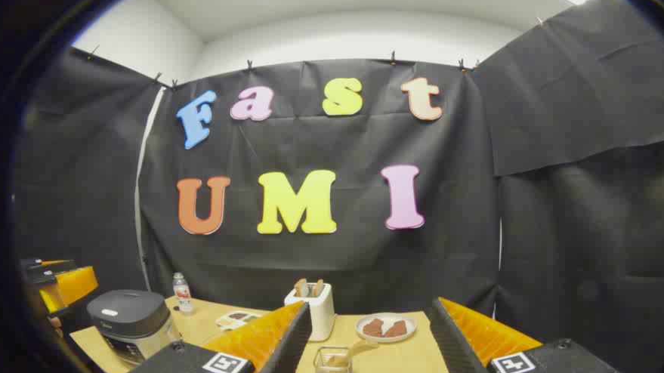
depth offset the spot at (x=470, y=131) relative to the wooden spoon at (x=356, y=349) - 69cm
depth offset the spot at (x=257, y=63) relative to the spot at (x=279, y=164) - 31cm
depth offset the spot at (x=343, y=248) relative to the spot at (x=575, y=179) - 45cm
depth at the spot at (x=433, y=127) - 107cm
